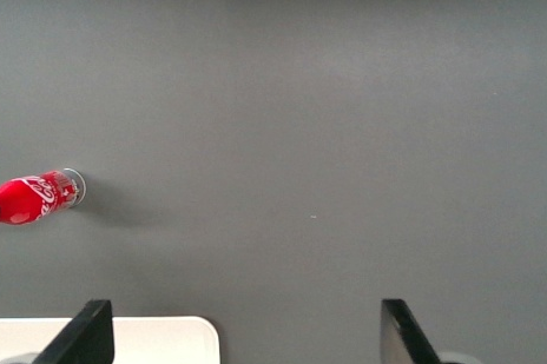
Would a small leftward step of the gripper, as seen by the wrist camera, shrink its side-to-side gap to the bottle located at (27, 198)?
yes
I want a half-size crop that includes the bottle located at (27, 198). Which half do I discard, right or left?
right
